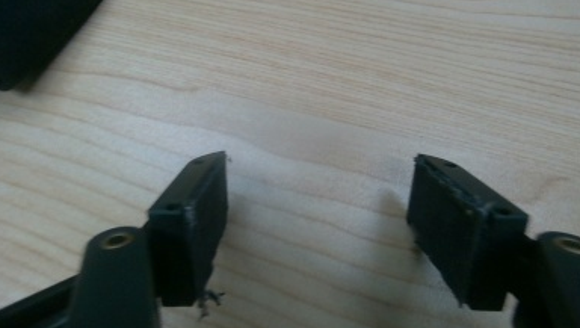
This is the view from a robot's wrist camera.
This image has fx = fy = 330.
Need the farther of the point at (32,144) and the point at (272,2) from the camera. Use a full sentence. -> Ranking the point at (32,144) and the point at (272,2) by depth, the farther comes out as the point at (272,2).
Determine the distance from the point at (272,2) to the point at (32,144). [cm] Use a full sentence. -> Measured point to point, the point at (272,2) and the point at (32,144) are 11.4 centimetres apart.
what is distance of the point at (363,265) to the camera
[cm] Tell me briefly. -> The point at (363,265) is at a depth of 10.2 centimetres.
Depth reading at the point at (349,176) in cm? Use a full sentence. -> Seen from the camera, the point at (349,176) lies at a depth of 11.5 centimetres.
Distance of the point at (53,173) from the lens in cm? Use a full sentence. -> The point at (53,173) lies at roughly 11.4 centimetres from the camera.
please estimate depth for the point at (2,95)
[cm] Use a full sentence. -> Relative to the camera, the point at (2,95) sits at a depth of 12.7 centimetres.
